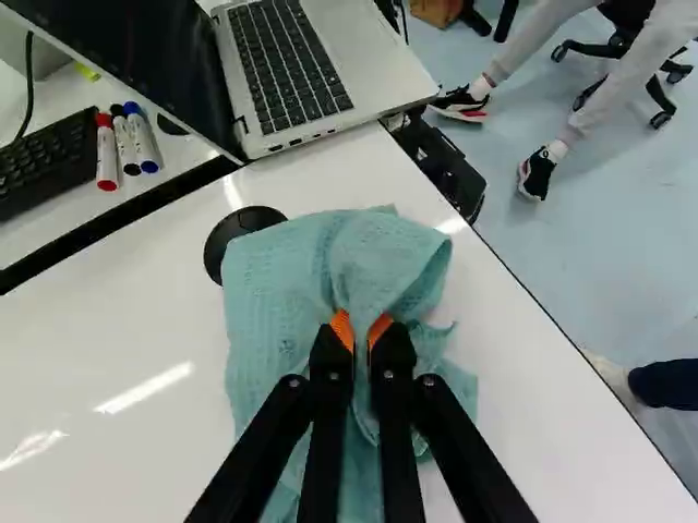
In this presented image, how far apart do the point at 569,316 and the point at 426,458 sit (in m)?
1.072

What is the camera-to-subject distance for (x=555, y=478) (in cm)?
17.2

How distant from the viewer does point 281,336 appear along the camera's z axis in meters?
0.187

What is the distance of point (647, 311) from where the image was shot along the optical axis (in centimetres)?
94.4

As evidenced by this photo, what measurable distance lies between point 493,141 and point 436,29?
947 mm

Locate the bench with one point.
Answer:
[143, 360]

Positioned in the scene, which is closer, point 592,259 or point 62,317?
point 62,317

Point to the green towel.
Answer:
(289, 271)

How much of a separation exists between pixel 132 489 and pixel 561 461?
1.013 ft

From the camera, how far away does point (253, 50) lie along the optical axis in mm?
335

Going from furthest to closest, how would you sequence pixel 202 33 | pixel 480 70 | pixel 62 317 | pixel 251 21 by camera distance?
pixel 480 70 > pixel 251 21 > pixel 202 33 > pixel 62 317

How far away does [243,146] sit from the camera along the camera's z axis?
275 millimetres

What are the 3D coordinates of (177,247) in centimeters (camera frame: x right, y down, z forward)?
(-18.2, -2.4, 26.0)

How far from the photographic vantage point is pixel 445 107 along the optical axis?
4.220ft

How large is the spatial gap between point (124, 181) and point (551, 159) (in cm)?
135.4

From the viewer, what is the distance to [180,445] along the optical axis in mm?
195

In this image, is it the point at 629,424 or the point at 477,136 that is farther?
the point at 477,136

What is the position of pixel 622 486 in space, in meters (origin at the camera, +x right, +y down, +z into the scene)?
(0.178, 0.146, 0.166)

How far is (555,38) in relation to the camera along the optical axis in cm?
153.6
